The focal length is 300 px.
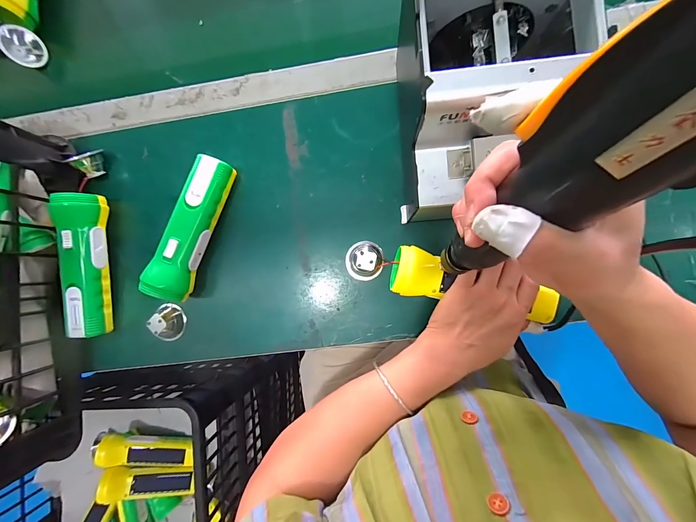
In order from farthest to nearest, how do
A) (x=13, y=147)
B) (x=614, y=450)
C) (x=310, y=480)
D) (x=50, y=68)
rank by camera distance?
(x=50, y=68) → (x=13, y=147) → (x=310, y=480) → (x=614, y=450)

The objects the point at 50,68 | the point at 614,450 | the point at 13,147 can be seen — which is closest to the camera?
the point at 614,450

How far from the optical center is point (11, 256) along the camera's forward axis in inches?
12.44

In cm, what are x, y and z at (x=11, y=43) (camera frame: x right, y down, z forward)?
(-42.7, -27.7, 38.5)

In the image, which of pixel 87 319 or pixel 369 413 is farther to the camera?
pixel 87 319

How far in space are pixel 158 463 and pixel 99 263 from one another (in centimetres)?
40.7

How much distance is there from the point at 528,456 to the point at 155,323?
1.238 feet

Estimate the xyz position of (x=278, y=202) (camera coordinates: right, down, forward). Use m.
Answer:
(-0.084, -0.071, 0.363)

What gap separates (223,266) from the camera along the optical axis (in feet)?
1.208

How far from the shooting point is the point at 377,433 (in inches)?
10.63

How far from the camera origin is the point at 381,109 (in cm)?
34.4

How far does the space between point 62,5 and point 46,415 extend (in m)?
0.554

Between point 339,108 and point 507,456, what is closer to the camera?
point 507,456

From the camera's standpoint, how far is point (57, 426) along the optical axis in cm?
36.6

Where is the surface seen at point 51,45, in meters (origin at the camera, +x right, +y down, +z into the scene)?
(-0.408, -0.296, 0.417)

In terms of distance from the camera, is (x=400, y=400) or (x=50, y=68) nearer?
(x=400, y=400)

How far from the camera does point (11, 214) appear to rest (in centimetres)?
32.2

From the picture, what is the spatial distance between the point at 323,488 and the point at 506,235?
0.865ft

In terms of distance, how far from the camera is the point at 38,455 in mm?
352

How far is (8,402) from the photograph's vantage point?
12.52 inches

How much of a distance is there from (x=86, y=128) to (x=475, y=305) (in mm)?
510

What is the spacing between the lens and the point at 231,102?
37.2 centimetres

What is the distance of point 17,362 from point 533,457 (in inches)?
19.14
